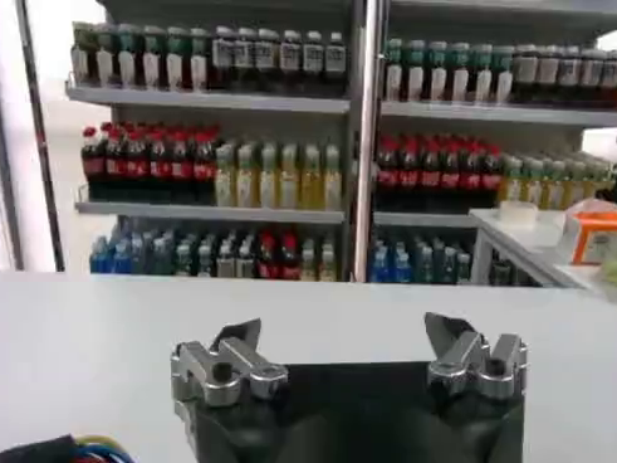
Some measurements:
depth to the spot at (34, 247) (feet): 7.0
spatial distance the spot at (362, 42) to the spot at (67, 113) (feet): 4.9
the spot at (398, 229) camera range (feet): 5.2
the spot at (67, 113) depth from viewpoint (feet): 6.4
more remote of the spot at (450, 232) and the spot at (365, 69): spot at (450, 232)
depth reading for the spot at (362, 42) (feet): 3.7
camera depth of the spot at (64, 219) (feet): 6.9
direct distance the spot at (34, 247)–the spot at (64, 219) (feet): 0.7
